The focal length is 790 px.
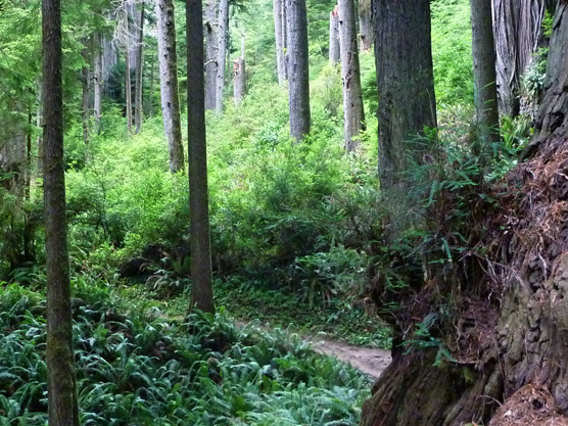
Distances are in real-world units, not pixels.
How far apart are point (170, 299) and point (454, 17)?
13.9 metres

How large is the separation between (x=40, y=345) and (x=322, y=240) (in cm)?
596

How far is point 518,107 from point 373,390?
4.56 m

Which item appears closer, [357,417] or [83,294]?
[357,417]

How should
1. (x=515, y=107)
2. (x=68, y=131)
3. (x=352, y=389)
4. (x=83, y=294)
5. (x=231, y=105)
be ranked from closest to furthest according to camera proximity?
1. (x=515, y=107)
2. (x=352, y=389)
3. (x=83, y=294)
4. (x=68, y=131)
5. (x=231, y=105)

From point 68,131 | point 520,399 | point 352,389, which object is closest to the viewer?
point 520,399

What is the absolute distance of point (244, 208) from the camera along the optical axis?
1781cm

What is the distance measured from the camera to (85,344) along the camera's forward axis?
41.5 feet

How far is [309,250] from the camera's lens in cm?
1703

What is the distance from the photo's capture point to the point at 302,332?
50.2ft

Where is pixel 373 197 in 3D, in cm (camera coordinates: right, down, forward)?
(77, -13, 696)

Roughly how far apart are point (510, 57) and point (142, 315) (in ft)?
24.6

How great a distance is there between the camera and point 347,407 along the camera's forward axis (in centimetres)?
1054

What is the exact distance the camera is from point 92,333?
13.1 metres

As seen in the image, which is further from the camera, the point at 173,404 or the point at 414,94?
the point at 173,404

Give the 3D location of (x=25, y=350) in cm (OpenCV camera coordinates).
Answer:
(-406, 216, 1222)

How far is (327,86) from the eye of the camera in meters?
30.0

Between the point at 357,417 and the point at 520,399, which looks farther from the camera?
the point at 357,417

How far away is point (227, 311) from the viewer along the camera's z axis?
52.1 ft

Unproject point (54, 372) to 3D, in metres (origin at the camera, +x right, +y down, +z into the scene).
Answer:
(-2.60, 1.81, 8.87)

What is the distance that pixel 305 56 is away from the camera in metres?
21.0

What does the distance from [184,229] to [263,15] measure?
134 ft

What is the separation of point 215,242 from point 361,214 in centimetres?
1124
